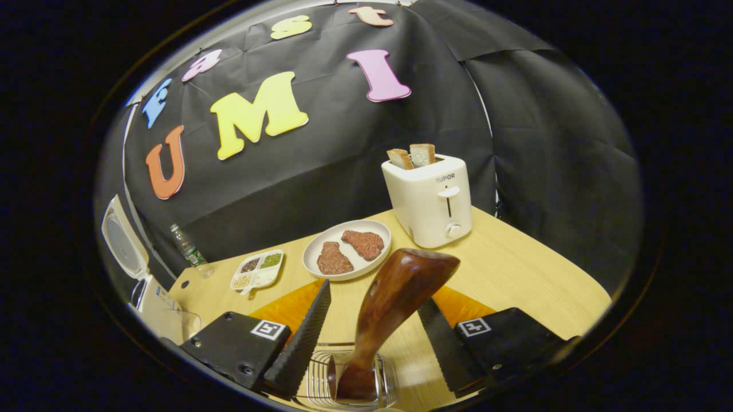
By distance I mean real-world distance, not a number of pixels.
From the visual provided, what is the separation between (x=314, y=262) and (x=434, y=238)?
247 mm

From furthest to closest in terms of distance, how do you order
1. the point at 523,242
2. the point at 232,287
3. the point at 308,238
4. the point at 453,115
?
the point at 453,115 > the point at 308,238 > the point at 232,287 > the point at 523,242

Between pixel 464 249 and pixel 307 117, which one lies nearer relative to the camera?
pixel 464 249

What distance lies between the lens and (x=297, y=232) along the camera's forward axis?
23.64 inches

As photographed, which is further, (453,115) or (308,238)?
(453,115)

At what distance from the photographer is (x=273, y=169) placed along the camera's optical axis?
0.52 m

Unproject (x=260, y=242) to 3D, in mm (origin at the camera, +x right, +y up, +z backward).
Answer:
(-392, -134, -574)

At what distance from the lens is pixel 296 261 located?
40.0 cm

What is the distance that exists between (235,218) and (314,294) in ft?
1.96

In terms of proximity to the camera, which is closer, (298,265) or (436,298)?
(436,298)

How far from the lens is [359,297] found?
25.5cm

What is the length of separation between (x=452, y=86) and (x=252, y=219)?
3.169ft

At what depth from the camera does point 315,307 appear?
10.2cm

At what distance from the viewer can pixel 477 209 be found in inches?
15.02

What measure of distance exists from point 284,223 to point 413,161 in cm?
46.8

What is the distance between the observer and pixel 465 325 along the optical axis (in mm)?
63

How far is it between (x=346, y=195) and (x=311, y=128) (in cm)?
27.8

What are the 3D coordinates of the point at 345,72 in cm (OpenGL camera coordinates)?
(-8.1, 54.7, -46.7)

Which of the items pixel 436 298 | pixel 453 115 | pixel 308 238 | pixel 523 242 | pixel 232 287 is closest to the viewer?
pixel 436 298

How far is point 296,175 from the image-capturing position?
546 millimetres

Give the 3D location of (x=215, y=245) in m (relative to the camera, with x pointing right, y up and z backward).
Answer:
(-0.611, -0.164, -0.530)

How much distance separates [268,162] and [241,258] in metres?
0.37

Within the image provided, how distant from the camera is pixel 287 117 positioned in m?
0.49
